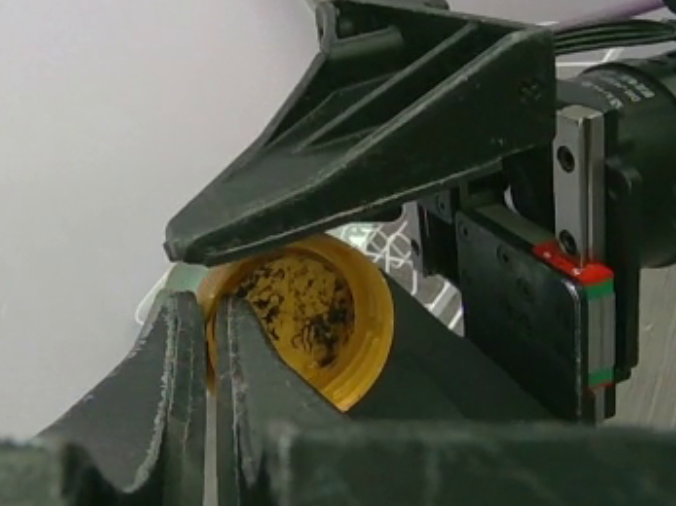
- How far is the spot at column 505, row 131 from me, looking through this camera? Roughly is fine.
- 0.15 m.
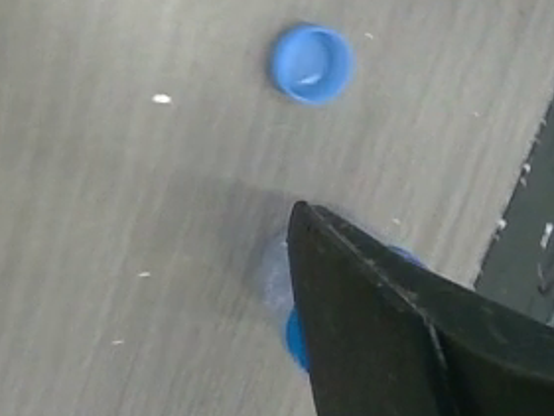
- How far is the spot at column 156, row 93 from me, looking through this camera? Roughly is fine.
- 0.32 m.
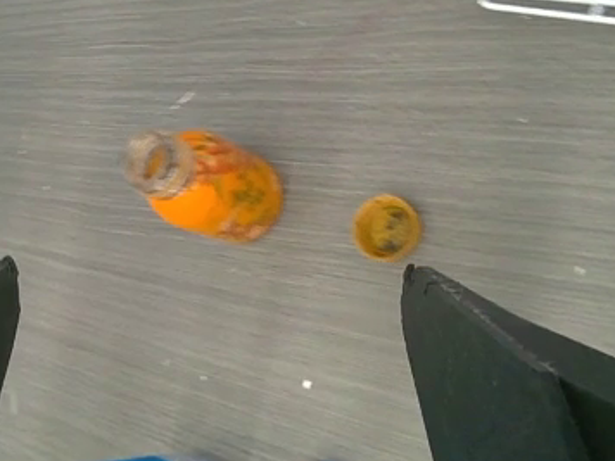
- How far is the spot at column 545, row 113 from me, looking through this camera? Roughly is fine.
- 0.40 m.
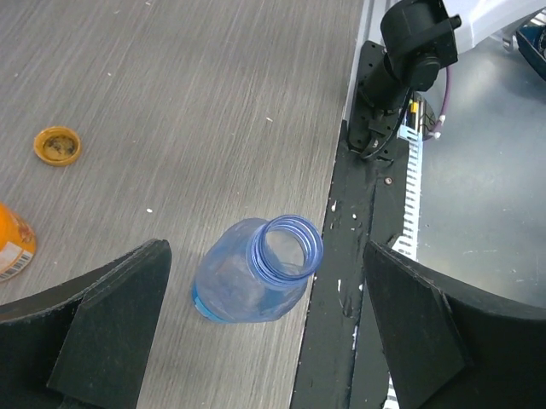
- How far is the spot at column 473, row 339 from me, looking through this camera? Roughly is fine.
- 0.07 m.
